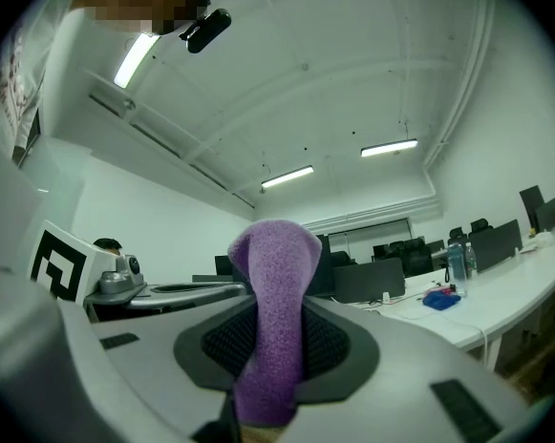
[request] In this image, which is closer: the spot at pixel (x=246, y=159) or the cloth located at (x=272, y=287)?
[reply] cloth located at (x=272, y=287)
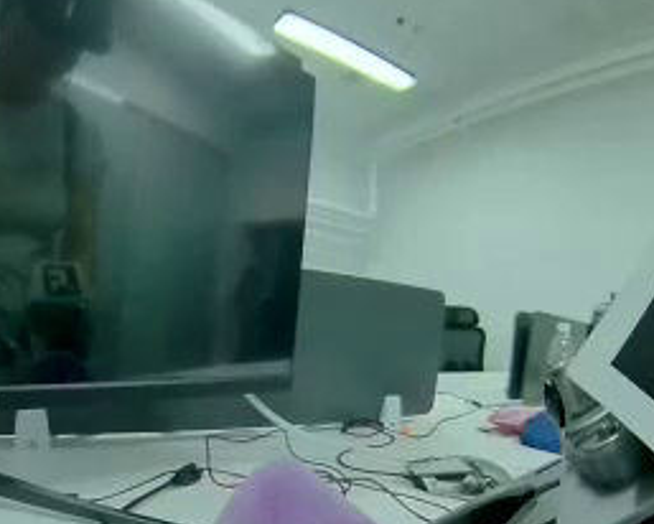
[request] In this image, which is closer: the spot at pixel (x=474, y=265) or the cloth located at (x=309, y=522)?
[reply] cloth located at (x=309, y=522)
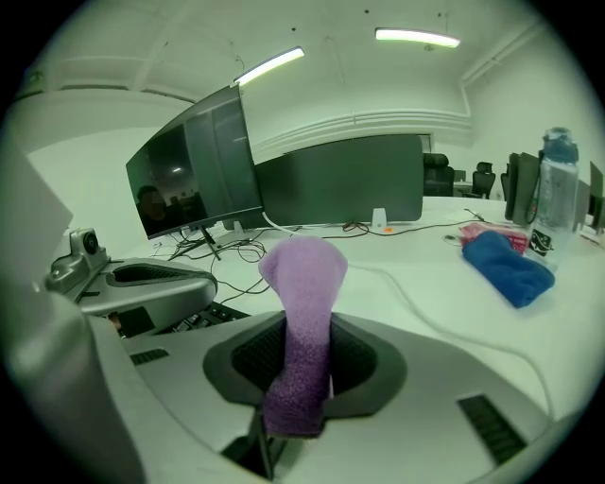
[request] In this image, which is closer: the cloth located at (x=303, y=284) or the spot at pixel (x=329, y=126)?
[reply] cloth located at (x=303, y=284)
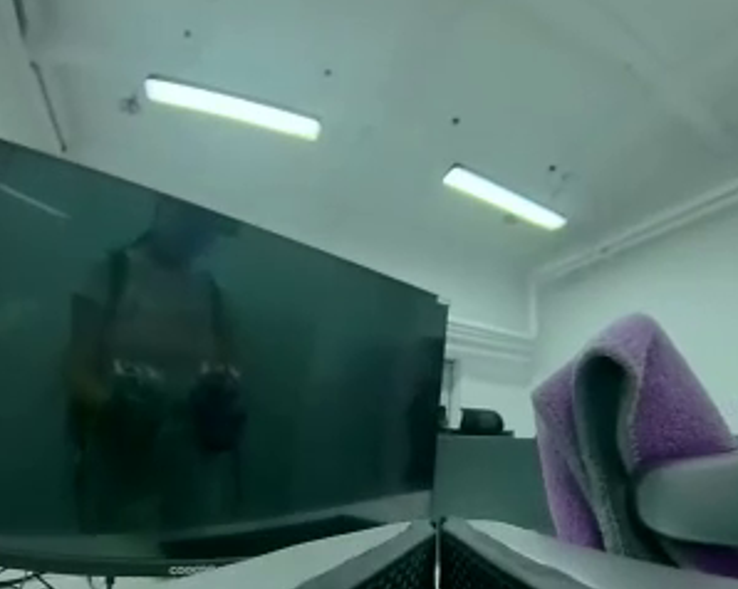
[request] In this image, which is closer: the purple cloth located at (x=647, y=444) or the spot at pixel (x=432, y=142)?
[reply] purple cloth located at (x=647, y=444)
